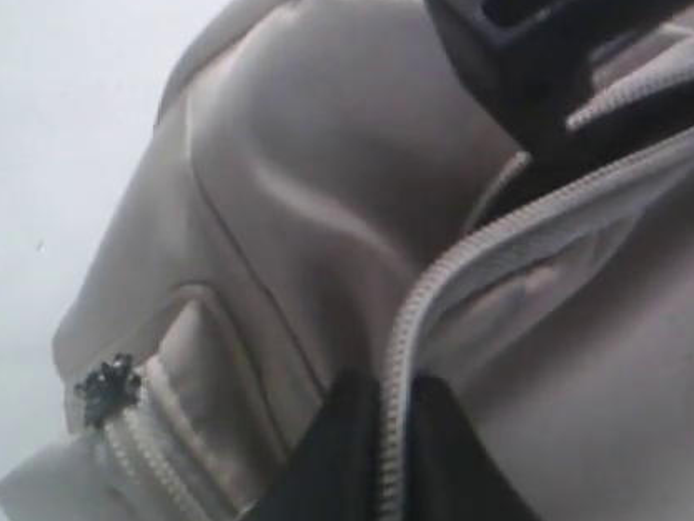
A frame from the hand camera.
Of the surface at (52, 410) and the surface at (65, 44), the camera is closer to the surface at (52, 410).
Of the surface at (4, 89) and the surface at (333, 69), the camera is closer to the surface at (333, 69).
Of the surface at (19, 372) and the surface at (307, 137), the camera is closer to the surface at (307, 137).
